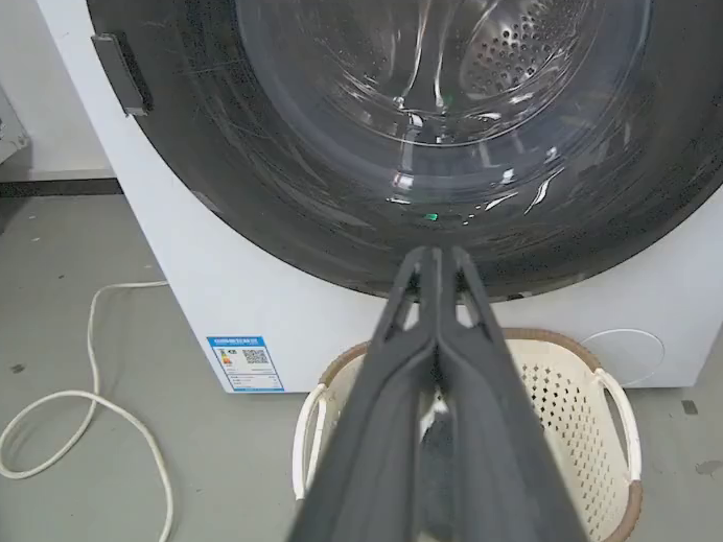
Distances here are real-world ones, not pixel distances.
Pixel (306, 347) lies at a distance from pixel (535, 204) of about 0.334 meters.
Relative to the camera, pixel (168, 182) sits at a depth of 0.500 meters.
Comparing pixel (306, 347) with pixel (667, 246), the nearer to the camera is pixel (667, 246).
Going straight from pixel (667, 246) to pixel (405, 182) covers 0.262 meters.
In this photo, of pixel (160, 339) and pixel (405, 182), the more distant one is pixel (160, 339).
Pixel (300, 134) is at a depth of 0.462 meters.
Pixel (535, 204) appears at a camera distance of 0.416 meters.
